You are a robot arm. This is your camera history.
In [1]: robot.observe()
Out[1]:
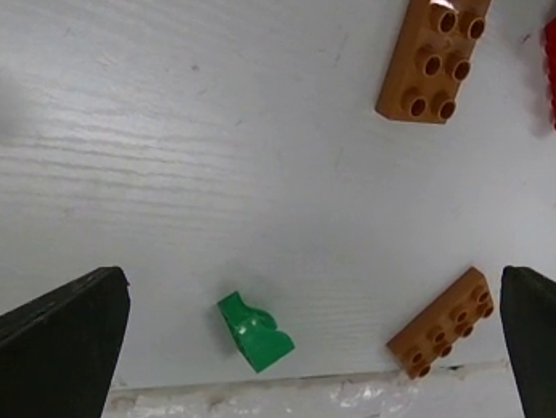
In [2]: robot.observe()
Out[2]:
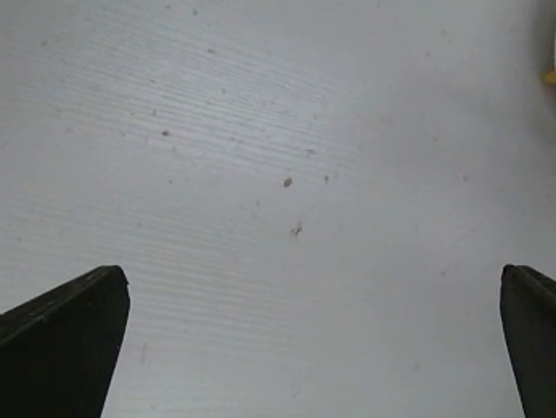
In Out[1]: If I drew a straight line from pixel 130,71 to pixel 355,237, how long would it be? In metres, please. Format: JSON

{"result_m": 0.125}

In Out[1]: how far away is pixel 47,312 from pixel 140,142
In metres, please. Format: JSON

{"result_m": 0.088}

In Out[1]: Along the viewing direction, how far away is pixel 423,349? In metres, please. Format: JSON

{"result_m": 0.325}

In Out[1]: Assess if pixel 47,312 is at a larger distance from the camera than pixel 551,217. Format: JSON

{"result": false}

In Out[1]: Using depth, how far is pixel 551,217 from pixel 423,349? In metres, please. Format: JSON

{"result_m": 0.109}

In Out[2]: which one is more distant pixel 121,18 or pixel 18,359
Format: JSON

{"result": "pixel 121,18"}

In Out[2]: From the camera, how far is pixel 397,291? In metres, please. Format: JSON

{"result_m": 0.375}

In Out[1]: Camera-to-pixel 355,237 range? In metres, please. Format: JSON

{"result_m": 0.269}

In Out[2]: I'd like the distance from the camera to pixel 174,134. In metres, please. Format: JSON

{"result_m": 0.313}

